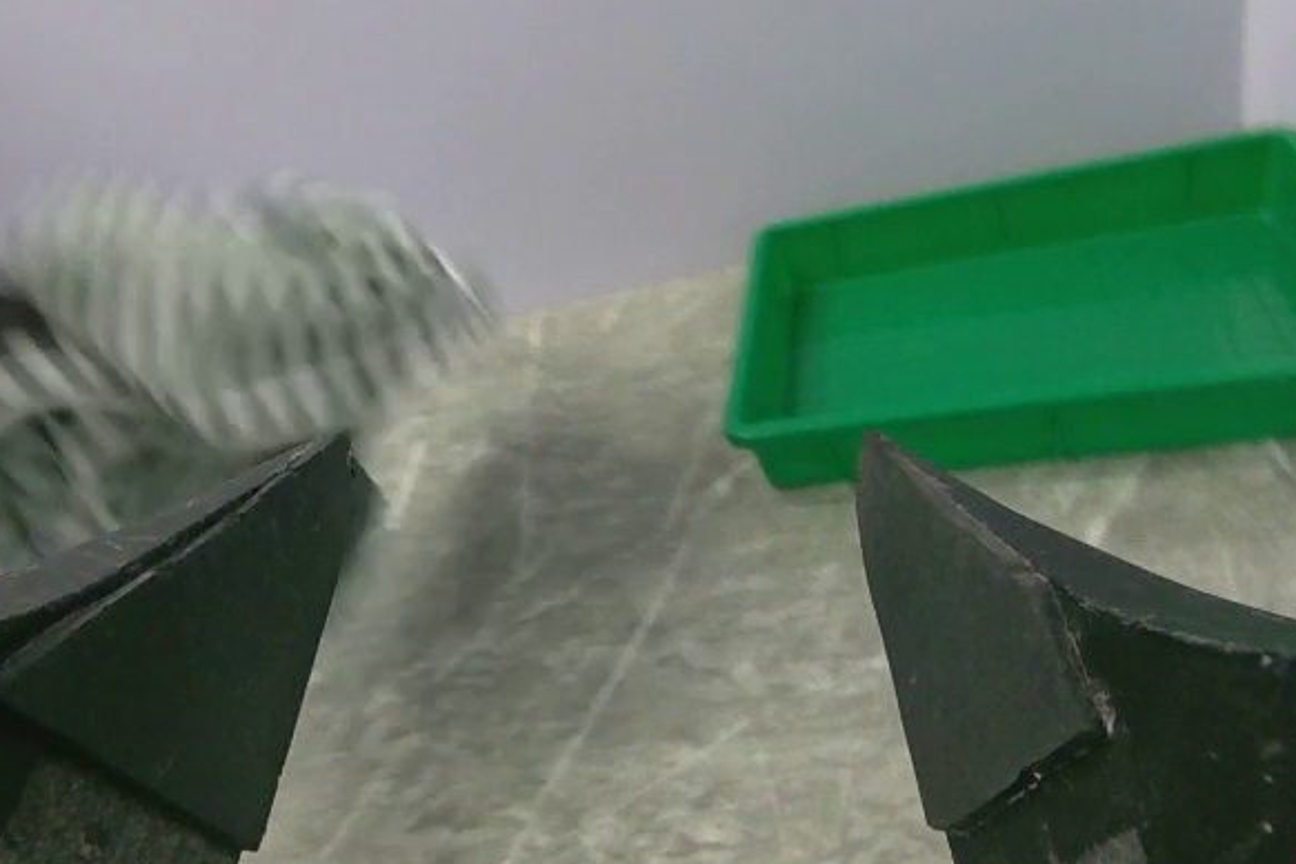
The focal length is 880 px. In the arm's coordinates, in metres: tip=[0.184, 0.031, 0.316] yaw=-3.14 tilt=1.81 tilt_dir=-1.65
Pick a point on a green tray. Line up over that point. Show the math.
Green tray: at (1017, 420)
Where the gripper would land: below the image
Offset right in the image ≈ 0.127 m
Offset up in the image ≈ 0.263 m
Image right, in the arm's axes = (cos(yaw), sin(yaw)) = (cos(-3.14), sin(-3.14)) = (-1.000, -0.002)
Image up, in the arm's axes = (-sin(yaw), cos(yaw)) = (0.002, -1.000)
Move = offset right × image right + offset up × image up = 0.127 × (-1.000, -0.002) + 0.263 × (0.002, -1.000) = (-0.126, -0.263) m
Goal = tip + move = (0.184, 0.031) + (-0.126, -0.263) = (0.058, -0.232) m
Length of the move = √((-0.126)² + (-0.263)²) = 0.292 m
Lined up already (within 0.02 m)? 0.292 ≥ 0.02, so no
